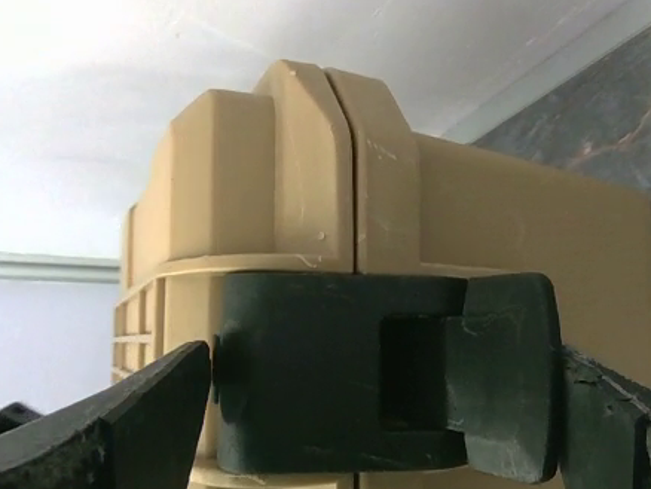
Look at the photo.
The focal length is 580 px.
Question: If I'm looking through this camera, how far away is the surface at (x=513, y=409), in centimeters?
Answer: Roughly 13.2 centimeters.

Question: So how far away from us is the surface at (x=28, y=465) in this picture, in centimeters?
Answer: Looks like 7.7 centimeters.

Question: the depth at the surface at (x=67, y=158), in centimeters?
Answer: Approximately 52.0 centimeters.

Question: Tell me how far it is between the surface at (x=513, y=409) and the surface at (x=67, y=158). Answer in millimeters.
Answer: 480 millimeters

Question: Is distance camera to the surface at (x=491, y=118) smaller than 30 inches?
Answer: Yes.

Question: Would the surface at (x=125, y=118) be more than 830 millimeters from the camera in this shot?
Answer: No.

